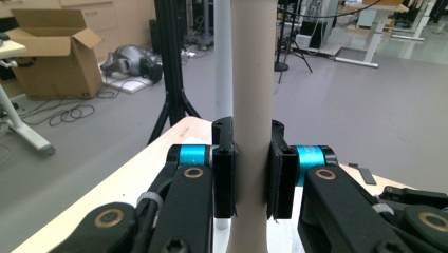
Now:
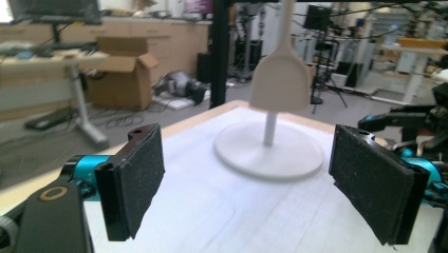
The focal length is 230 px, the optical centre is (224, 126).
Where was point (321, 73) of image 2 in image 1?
[286, 33]
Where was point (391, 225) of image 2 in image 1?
on the gripper
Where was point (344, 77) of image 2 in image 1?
[309, 38]
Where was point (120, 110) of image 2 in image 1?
[65, 99]
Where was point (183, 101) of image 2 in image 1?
[138, 82]
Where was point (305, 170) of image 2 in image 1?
out of view
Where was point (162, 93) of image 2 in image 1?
[113, 73]
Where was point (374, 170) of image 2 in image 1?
on the gripper
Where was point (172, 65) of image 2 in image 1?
[122, 37]
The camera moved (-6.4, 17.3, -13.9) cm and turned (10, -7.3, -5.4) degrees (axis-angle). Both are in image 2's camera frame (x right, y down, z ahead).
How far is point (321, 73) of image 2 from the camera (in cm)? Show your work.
In image 1: (286, 33)
Lens distortion: small
With the camera's turn undone = (286, 33) rotated by (-10, 7.3, 5.4) degrees = (321, 81)
Disparity in y = 81 - 73 = 8 px, too small to triangulate
Depth by eye ~ 359.9 cm
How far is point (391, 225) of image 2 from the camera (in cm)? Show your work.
In image 1: it moves with the camera, so can't triangulate
Depth by eye ~ 6.9 cm
